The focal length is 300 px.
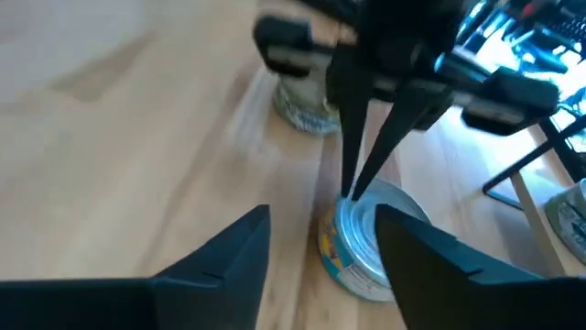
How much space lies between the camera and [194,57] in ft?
0.969

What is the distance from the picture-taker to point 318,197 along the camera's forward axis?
0.245 metres

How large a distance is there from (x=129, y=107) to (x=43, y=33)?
0.101 metres

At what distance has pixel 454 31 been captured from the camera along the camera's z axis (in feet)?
0.553

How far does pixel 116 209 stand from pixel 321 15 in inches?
16.89

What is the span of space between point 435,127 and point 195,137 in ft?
1.012

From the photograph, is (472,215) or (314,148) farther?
(472,215)

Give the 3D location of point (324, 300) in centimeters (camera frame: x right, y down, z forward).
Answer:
(1.7, 8.8, 19.5)

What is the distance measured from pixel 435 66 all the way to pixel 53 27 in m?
0.303

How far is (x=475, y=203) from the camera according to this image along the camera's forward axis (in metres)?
0.324

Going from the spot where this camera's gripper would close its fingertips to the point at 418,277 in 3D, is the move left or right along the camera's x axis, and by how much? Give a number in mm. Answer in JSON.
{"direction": "right", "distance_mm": 20}

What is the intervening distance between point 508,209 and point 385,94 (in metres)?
0.254

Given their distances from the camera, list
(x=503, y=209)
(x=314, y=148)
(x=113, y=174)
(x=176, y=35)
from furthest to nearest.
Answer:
1. (x=503, y=209)
2. (x=176, y=35)
3. (x=314, y=148)
4. (x=113, y=174)

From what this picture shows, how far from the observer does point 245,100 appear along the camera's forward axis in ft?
0.932

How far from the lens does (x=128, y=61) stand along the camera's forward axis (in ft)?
0.844

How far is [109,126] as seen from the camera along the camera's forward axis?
0.212 meters

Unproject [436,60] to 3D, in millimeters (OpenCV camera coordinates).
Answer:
(82, -63, 176)

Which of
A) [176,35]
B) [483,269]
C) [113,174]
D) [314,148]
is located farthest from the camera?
[176,35]

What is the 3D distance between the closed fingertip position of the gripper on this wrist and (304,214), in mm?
122

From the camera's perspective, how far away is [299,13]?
452mm

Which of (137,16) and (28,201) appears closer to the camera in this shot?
(28,201)

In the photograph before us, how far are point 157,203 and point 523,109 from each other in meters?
0.228

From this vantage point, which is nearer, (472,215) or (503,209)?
(472,215)

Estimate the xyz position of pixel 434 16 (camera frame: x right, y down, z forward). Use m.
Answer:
(0.075, -0.083, 0.164)

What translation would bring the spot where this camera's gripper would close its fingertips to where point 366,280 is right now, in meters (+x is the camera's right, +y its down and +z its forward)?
(0.031, 0.052, 0.075)

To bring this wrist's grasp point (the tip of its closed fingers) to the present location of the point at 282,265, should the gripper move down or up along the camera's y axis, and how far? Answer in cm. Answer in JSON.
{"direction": "down", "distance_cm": 4.8}

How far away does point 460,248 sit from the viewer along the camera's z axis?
71 millimetres
